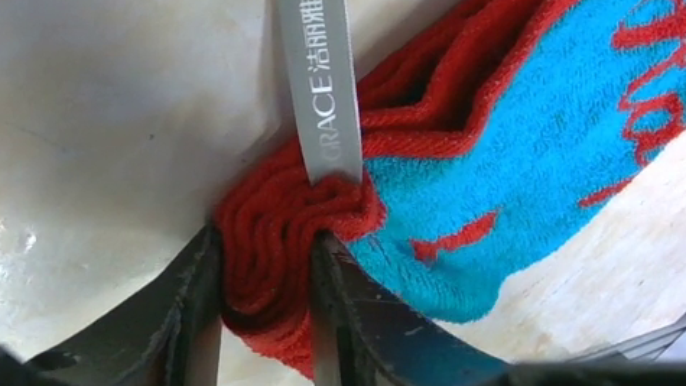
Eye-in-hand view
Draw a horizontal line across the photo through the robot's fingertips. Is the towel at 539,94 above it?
yes
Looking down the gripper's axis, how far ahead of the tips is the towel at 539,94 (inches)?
1.4 in
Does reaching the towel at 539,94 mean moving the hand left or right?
right
